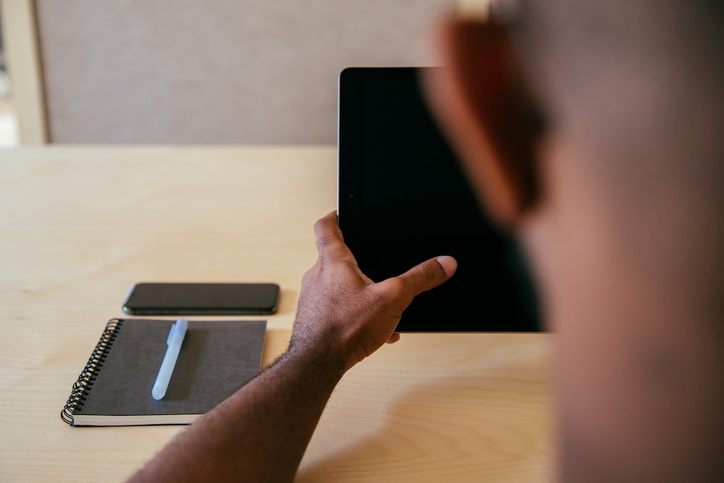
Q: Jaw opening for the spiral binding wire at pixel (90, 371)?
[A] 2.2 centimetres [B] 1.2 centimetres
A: B
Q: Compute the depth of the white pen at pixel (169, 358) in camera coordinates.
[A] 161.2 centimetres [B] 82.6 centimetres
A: B
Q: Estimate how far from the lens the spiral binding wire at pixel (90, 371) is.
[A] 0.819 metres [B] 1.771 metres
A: A
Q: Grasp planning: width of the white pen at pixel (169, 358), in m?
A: 0.010 metres
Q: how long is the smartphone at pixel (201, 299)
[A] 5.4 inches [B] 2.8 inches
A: A
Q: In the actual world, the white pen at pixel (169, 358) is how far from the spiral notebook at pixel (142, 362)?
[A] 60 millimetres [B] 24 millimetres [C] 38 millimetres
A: B
